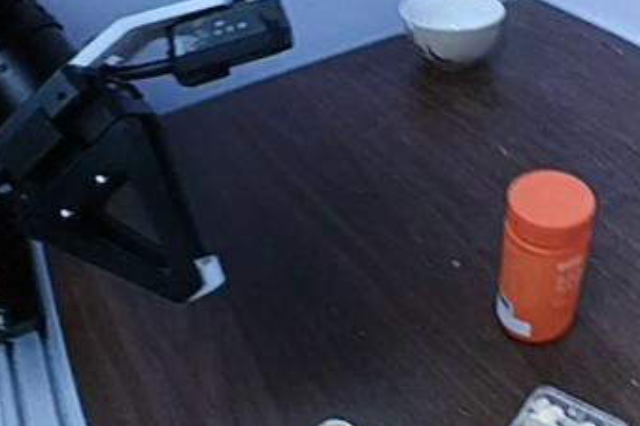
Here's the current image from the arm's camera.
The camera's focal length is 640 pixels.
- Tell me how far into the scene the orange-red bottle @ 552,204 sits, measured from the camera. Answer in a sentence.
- The orange-red bottle @ 552,204 sits about 35.9 centimetres away.
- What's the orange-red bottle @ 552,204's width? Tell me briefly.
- About 5.1 centimetres.
